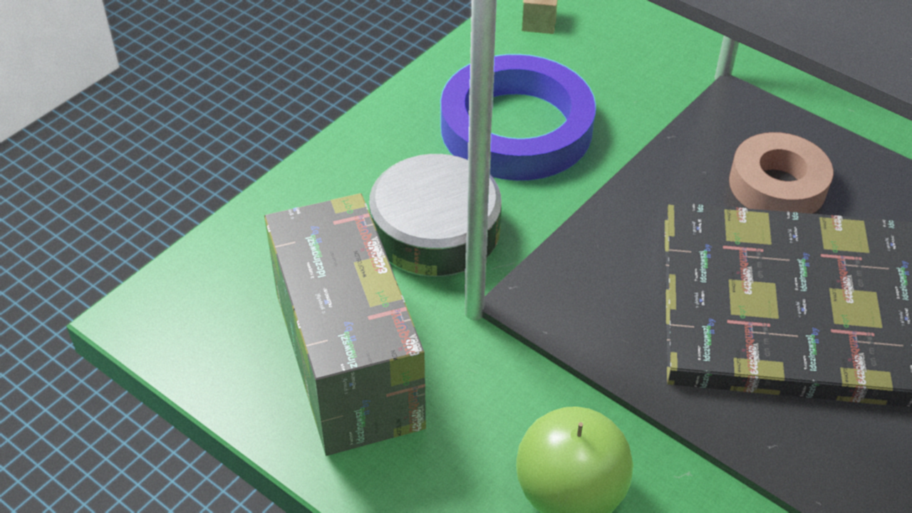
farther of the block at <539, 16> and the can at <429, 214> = The block.
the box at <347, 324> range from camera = 63.0 cm.
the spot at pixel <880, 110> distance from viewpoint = 86.5 cm.
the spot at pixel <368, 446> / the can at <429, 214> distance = 15.7 cm.
